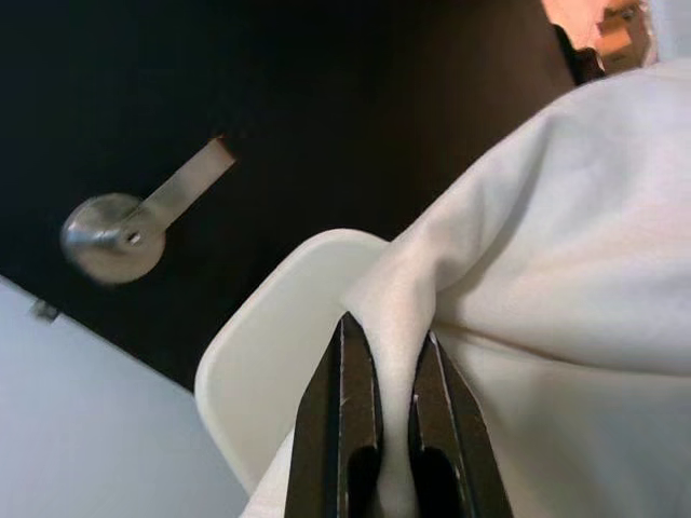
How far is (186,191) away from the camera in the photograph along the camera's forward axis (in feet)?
1.170

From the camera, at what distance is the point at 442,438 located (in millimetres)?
70

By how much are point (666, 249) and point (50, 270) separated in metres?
0.341

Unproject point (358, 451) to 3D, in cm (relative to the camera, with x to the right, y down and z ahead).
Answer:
(0.1, 3.0, 6.8)

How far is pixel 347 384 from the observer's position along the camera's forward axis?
0.253 feet

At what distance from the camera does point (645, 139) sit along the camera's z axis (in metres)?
0.114

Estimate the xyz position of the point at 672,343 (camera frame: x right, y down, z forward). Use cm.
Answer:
(6.3, 1.7, 8.7)

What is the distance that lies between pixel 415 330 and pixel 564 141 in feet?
0.224

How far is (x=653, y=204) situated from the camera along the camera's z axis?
0.353ft

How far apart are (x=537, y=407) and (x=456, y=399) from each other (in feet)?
0.102

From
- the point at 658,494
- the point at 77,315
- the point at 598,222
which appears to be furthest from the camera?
the point at 77,315

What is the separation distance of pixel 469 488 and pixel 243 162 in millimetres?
363

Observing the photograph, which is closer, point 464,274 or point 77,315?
point 464,274

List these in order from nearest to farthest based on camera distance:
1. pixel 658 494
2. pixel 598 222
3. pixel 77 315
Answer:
1. pixel 658 494
2. pixel 598 222
3. pixel 77 315

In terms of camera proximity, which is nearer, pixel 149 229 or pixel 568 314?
pixel 568 314

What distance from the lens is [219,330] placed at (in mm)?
388

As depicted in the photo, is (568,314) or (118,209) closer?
(568,314)

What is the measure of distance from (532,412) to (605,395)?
15mm

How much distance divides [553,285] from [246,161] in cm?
33.2

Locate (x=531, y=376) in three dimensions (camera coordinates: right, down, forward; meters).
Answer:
(0.041, 0.027, 0.100)

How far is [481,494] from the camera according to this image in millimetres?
64

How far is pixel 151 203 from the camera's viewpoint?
0.336 metres

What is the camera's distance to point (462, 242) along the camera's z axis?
0.337 ft
